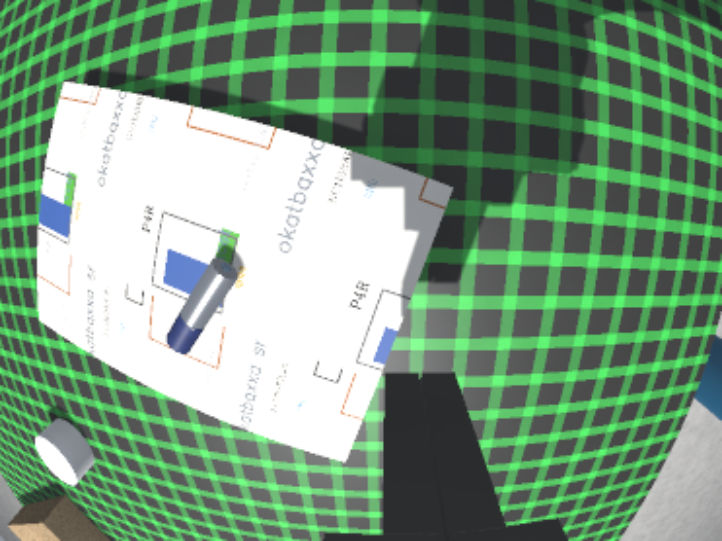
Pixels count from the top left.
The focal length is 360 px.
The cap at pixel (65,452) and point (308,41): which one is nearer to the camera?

It looks like point (308,41) is nearer.

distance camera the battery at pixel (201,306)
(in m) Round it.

Maybe 0.15 meters.

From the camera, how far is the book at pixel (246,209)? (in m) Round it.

The book at pixel (246,209) sits about 0.15 meters away.

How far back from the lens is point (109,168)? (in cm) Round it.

It's 15 centimeters away.

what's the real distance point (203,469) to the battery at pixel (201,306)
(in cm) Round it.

roughly 15 centimeters

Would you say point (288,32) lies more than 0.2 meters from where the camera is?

no

